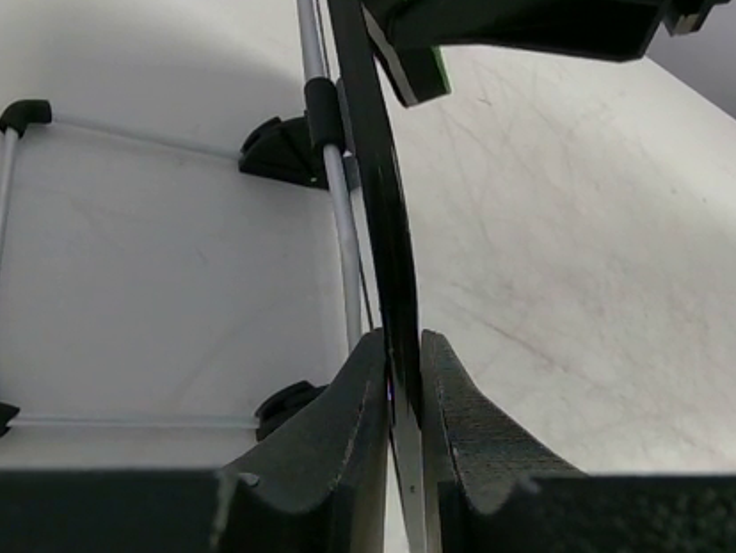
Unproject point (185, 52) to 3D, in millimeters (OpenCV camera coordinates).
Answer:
(-105, -130, 408)

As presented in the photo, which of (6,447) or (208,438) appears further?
(208,438)

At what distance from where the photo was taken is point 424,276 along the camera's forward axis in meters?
0.387

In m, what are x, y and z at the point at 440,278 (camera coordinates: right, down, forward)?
(0.041, 0.001, 0.393)

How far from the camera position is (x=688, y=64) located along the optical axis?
818 mm

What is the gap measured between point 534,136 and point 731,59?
0.427 m

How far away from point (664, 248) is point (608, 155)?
96 millimetres

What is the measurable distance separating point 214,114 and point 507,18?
0.727 ft

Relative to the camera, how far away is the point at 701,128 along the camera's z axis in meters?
0.714

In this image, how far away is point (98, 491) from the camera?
0.034 meters

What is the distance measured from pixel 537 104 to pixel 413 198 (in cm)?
20.9

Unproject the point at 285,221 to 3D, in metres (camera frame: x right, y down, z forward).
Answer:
(-0.042, -0.029, 0.366)

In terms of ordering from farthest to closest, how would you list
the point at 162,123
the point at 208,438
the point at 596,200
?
1. the point at 596,200
2. the point at 162,123
3. the point at 208,438

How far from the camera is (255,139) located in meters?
0.376

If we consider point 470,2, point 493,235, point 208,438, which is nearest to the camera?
point 470,2

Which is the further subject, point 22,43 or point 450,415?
point 22,43

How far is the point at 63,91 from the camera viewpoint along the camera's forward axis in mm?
350

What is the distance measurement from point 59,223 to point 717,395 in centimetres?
40.5

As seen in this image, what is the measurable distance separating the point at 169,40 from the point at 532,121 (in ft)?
0.935

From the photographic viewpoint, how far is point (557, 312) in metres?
0.424

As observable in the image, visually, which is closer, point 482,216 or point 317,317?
point 317,317

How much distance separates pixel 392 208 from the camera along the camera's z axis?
0.121 meters

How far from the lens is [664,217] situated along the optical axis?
0.560 meters
